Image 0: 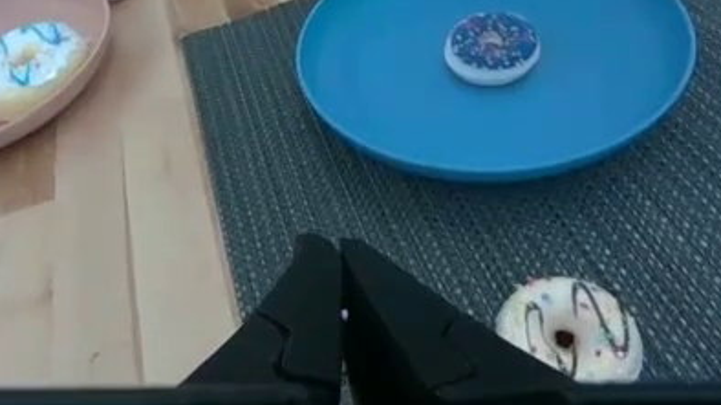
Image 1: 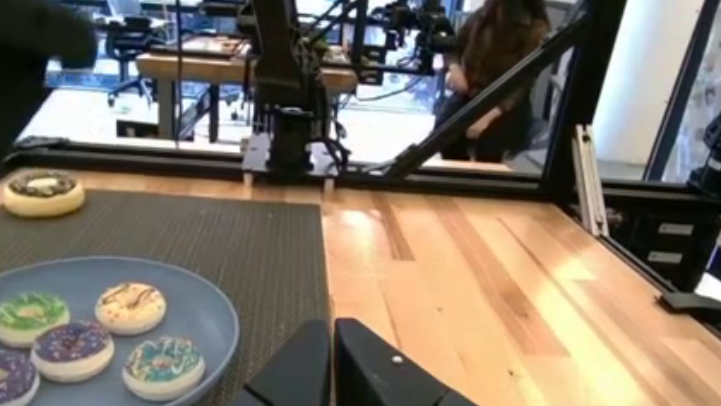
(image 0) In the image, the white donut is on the left.
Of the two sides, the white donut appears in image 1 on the left.
